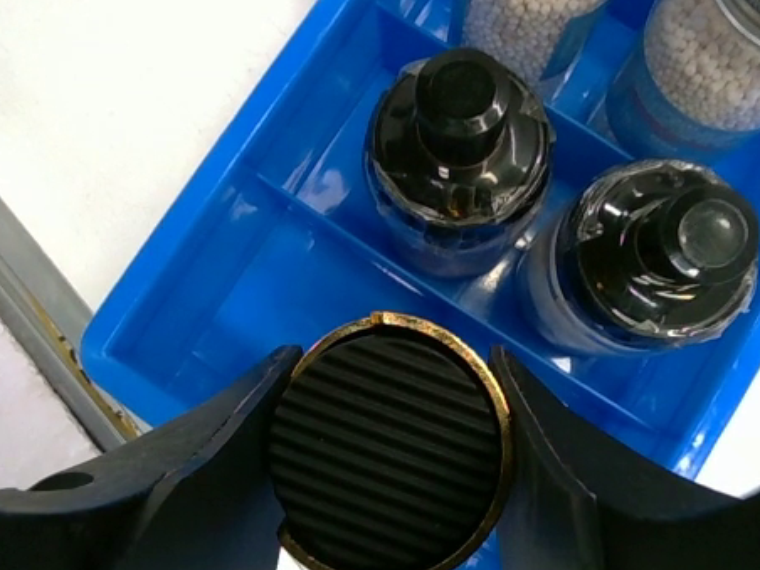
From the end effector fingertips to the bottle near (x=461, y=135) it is 6.2 cm.
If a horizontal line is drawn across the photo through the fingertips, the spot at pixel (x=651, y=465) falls below it.
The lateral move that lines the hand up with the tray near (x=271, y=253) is 6.4 cm left.
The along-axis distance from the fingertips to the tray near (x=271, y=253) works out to 12.4 cm.
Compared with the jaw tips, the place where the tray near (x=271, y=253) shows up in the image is higher.
